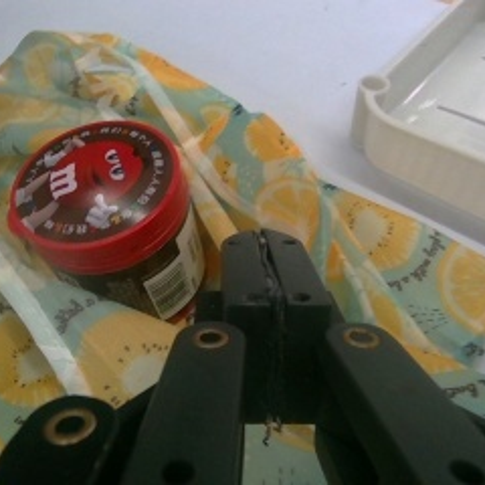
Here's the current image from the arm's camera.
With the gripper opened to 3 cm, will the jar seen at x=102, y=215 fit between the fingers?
No.
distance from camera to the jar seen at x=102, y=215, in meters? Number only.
0.149
